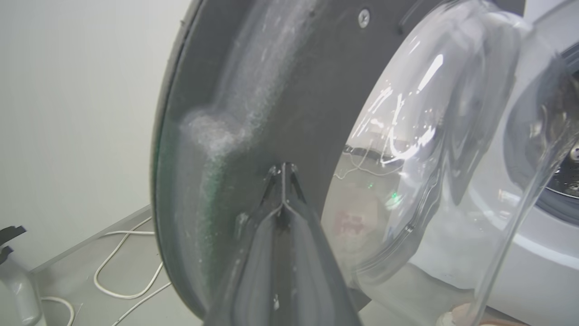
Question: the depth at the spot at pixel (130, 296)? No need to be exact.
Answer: 595 millimetres

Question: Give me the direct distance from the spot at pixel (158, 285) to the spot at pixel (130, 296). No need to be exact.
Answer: 72 millimetres

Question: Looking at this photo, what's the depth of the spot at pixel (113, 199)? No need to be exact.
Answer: 747 millimetres

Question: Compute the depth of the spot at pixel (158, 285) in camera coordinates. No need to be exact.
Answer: 624 millimetres

